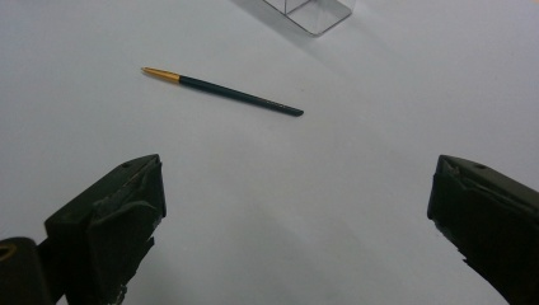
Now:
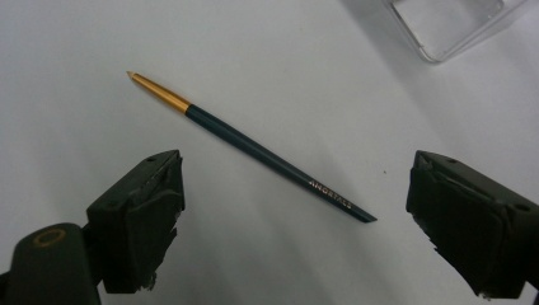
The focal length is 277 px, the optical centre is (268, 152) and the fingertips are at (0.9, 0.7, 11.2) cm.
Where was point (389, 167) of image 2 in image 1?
[305, 87]
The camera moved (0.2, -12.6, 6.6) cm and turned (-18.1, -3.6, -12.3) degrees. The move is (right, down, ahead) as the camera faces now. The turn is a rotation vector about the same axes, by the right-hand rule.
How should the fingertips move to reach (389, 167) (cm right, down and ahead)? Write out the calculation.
In image 1: (305, 87)
Lens distortion: small
Corrected for the turn = (305, 87) rotated by (18.1, 3.6, 12.3) degrees = (354, -4)
Shift in y = -4 − 167 = -171 px
Pixels from centre = -4 − 152 = -156 px
Depth = (focal length × move down − pixels from centre × move ahead) ÷ shift = (277 × (-12.6) − (-156) × 6.6) ÷ (-171) = (-3490.2 − (-1029.6)) ÷ (-171) = -2460.6 ÷ (-171) = 14.4 cm
Right of the camera = (x − centre x) × depth ÷ focal length = (389 − 268) × 14.4 ÷ 277 = 6.3 cm
Down from the camera = (y − centre y) × depth ÷ focal length = (167 − 152) × 14.4 ÷ 277 = 0.8 cm
Offset = (right, down, depth) − fingertips = (6.3, 0.8, 14.4) − (0.9, 0.7, 11.2) = (5.4, 0.1, 3.2) cm
Would closing now pinch that exact spot? no
